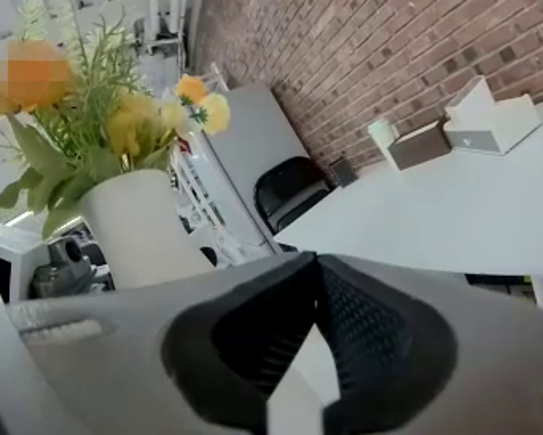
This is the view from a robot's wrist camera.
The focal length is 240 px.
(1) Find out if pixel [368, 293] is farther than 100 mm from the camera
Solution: nope
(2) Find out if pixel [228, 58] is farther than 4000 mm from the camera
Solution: nope
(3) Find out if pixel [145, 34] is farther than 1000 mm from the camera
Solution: yep
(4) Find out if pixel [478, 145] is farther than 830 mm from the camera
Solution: nope
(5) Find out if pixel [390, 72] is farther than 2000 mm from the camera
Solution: nope
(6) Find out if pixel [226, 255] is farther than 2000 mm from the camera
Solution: yep
